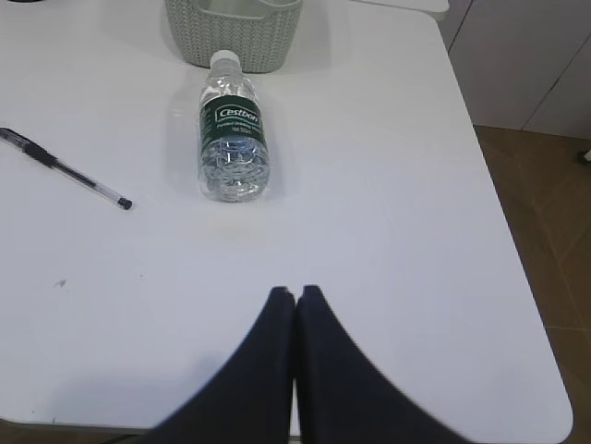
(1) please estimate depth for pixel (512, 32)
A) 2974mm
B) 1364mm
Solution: B)
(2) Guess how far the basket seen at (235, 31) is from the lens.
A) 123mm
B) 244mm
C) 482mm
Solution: C)
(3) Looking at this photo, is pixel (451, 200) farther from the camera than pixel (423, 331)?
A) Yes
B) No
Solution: A)
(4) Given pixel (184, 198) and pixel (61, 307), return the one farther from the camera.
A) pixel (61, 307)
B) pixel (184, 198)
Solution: B)
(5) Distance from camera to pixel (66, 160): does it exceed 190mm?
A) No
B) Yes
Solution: B)
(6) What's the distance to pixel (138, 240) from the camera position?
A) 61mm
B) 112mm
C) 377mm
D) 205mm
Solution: C)
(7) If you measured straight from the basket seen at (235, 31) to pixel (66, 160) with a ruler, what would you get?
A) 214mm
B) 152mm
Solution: A)
